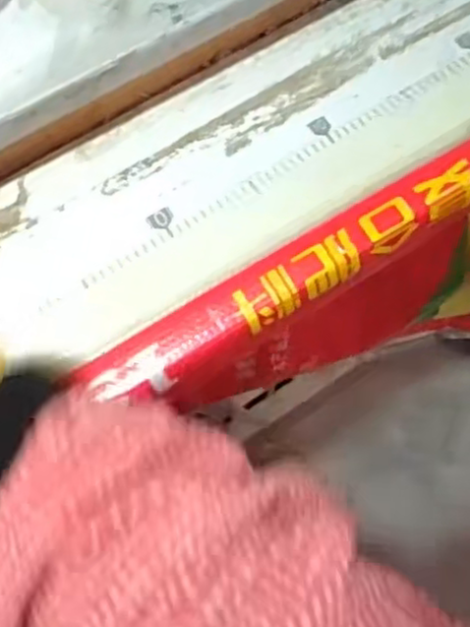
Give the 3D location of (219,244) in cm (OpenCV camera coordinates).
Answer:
(-0.8, -3.5, 38.2)

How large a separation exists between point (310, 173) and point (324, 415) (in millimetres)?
842

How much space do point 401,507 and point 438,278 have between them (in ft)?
1.723

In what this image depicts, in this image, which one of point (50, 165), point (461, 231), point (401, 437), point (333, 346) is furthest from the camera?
point (401, 437)

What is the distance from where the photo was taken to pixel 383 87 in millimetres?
405

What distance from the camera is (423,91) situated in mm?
399

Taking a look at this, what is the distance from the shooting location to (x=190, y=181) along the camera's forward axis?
0.399 meters

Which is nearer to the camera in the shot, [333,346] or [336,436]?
[333,346]

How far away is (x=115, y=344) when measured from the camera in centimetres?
36.9

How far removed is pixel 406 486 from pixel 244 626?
946 mm

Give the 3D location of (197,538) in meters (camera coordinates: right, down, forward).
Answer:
(-0.010, 0.061, 0.208)

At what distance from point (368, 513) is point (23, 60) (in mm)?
944

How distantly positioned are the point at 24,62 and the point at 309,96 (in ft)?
0.497

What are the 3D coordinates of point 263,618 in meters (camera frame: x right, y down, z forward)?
(0.008, 0.081, 0.205)

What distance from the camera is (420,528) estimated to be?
1.071 m

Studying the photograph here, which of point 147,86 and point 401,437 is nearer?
point 147,86

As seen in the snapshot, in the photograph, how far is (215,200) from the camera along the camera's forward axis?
394 millimetres

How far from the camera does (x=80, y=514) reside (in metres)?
0.209

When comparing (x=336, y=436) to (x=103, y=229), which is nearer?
(x=103, y=229)

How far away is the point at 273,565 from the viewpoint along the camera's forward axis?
0.685 ft

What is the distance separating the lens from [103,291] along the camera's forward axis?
381 mm

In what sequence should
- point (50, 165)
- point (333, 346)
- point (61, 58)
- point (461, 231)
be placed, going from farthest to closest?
point (333, 346), point (461, 231), point (50, 165), point (61, 58)

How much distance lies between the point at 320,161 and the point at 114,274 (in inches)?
4.85
